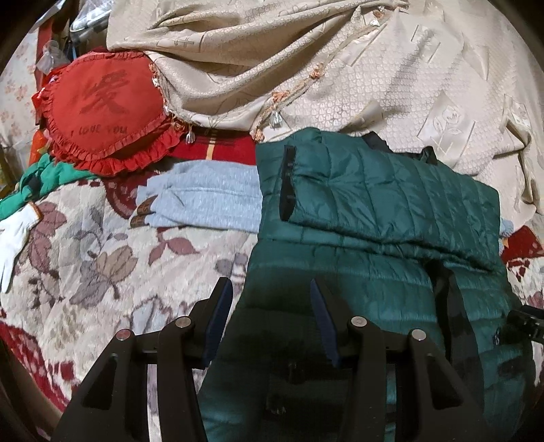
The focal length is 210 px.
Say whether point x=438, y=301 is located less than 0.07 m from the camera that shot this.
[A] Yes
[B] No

B

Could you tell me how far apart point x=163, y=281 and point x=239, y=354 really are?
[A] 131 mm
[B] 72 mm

A

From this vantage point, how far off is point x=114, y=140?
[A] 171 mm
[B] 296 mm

B

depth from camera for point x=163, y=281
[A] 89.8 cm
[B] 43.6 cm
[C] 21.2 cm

C

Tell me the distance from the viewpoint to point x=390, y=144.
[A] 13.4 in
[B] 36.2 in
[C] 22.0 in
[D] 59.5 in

A

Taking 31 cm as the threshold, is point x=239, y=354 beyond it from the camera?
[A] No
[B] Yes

A

